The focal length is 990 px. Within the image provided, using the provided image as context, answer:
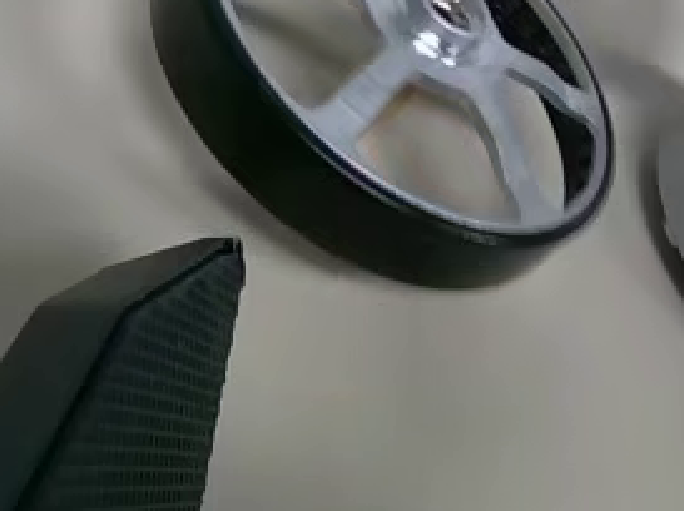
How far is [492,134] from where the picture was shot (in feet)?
0.543

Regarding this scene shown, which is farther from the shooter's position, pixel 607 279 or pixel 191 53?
pixel 607 279

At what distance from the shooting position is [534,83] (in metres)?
0.180

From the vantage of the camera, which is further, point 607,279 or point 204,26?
point 607,279

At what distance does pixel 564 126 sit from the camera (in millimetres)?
188

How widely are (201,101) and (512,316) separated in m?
0.073

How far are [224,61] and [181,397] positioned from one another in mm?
68

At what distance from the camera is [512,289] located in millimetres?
189

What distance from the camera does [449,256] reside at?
158mm

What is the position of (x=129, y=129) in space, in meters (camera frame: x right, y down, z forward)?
(-0.033, -0.020, 0.159)

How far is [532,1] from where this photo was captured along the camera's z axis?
0.198m

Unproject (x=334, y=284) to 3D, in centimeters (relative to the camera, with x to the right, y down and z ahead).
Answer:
(-0.1, 0.5, 16.5)

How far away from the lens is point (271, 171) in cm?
14.7

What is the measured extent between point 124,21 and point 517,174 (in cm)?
7.0

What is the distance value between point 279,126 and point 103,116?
0.105 ft

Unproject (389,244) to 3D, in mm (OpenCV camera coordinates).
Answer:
(8, -2, 155)

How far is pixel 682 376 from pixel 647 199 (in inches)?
1.92

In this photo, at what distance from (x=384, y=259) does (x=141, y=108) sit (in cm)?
4.5

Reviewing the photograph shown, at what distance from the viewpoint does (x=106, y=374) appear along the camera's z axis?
0.072m

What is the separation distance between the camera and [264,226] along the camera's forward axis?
0.163m
